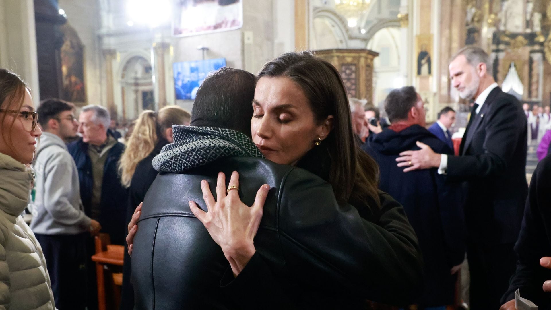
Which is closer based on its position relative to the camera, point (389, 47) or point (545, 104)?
point (545, 104)

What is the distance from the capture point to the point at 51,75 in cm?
877

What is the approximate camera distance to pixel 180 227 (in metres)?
1.11

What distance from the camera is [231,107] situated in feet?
4.31

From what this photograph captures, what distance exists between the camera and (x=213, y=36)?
1120 centimetres

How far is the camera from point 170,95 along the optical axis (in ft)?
63.0

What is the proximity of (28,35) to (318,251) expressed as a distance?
805 cm

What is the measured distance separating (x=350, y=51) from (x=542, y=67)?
1078cm

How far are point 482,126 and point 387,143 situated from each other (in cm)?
73

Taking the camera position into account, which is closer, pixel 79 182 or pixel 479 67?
pixel 479 67

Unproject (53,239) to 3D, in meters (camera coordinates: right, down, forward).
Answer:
(-1.74, 0.66, 3.51)

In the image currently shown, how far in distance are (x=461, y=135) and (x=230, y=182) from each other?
9949 mm

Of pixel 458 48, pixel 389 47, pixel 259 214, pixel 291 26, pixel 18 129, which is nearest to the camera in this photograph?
pixel 259 214

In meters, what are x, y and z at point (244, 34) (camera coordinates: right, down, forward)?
(-0.75, -2.91, 10.86)

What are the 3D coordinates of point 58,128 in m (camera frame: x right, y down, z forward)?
(-1.89, -0.23, 3.90)

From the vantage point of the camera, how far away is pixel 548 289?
1.36 metres

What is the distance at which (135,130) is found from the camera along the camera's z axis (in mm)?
3453

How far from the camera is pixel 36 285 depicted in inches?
64.3

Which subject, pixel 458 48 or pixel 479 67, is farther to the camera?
pixel 458 48

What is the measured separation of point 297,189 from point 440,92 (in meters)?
17.6

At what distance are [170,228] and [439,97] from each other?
1761 centimetres

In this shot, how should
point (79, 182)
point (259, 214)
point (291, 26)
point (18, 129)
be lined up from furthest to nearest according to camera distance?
point (291, 26), point (79, 182), point (18, 129), point (259, 214)

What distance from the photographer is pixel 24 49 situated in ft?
24.4
